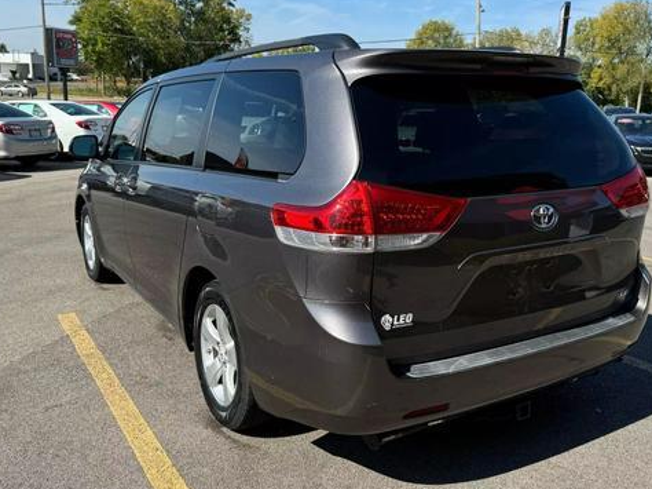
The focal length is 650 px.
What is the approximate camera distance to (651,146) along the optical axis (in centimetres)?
1550

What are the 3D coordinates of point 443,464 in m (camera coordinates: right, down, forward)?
(0.54, 1.02, 3.01)

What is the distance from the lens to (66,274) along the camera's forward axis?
633 cm

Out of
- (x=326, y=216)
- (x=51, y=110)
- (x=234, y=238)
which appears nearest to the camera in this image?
(x=326, y=216)

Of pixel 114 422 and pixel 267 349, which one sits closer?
pixel 267 349

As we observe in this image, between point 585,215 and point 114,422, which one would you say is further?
point 114,422

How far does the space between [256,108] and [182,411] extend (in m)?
1.68

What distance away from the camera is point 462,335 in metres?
2.61

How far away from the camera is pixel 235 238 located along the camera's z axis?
2923 mm

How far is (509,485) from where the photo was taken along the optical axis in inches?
112

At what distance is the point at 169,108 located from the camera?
4.15 m

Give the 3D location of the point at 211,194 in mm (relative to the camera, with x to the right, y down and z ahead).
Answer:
(-565, -245, 3205)

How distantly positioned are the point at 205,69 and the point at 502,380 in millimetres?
2413

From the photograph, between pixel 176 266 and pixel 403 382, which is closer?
pixel 403 382

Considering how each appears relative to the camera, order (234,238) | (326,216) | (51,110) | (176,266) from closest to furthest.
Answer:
(326,216), (234,238), (176,266), (51,110)

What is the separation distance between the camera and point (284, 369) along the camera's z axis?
2665 millimetres

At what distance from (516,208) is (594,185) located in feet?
1.85

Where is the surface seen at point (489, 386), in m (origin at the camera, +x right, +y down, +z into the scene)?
(0.67, 0.58, 2.64)

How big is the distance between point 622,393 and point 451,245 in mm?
1893

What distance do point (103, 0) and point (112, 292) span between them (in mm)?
70268

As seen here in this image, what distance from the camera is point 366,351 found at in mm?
2412

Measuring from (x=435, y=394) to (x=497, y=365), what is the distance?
31cm

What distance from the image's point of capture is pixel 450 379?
2530 mm
